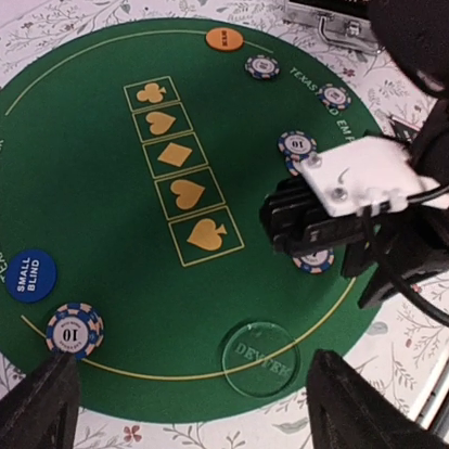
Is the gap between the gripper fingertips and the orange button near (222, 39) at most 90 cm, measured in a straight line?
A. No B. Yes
B
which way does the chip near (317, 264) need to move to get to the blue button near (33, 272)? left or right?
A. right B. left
B
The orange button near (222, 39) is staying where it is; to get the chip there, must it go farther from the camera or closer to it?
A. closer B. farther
B
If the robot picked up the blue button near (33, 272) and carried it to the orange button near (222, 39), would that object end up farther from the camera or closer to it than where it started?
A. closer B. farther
B
